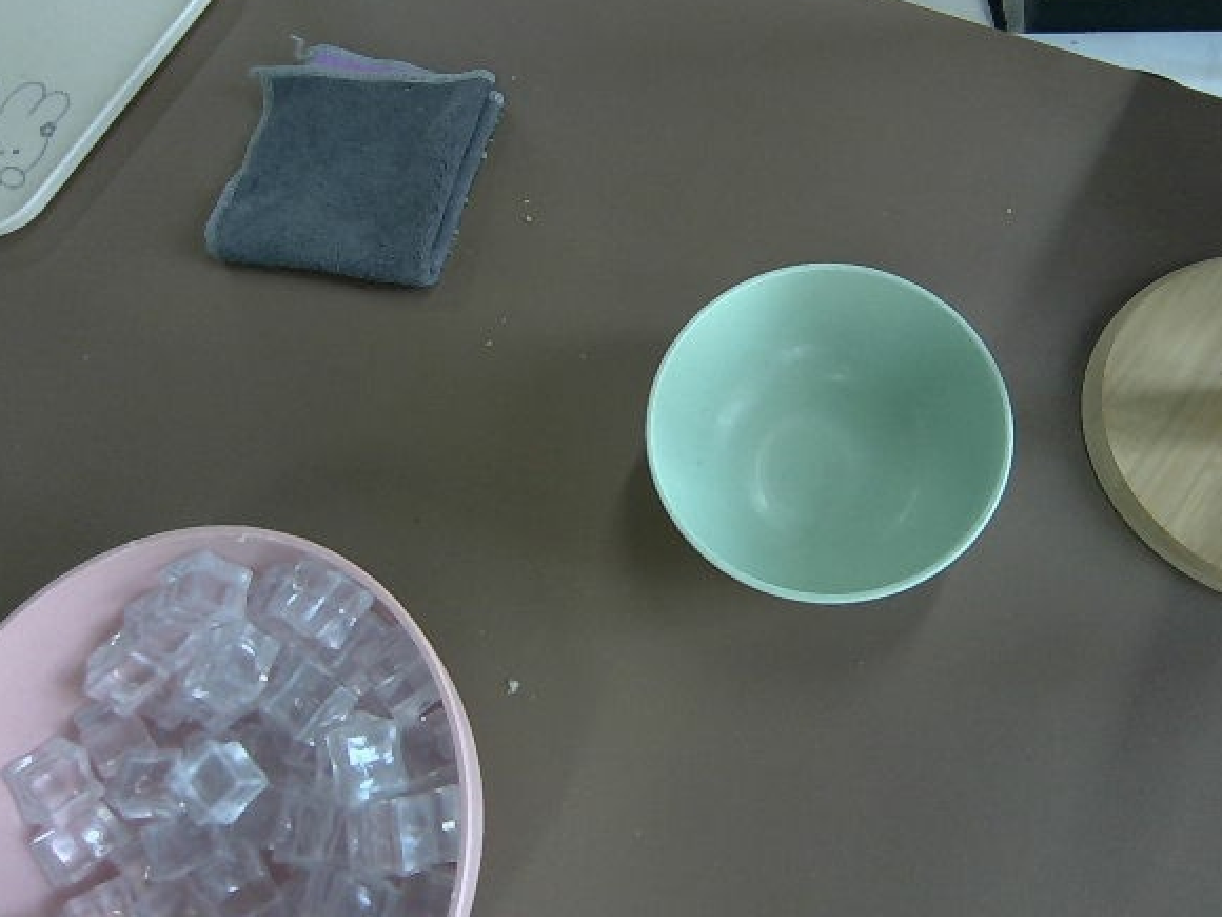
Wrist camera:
Q: distance from the pale green bowl at [829, 433] to the wooden stand at [1208, 401] in inches? Roughly is fine.
A: 6 inches
Q: Can I get the width of the pale green bowl at [829, 433] in inches? Roughly is fine.
A: 5 inches
Q: How far does the camera sit from the wooden stand at [1208, 401] in inches? Roughly is fine.
A: 15 inches
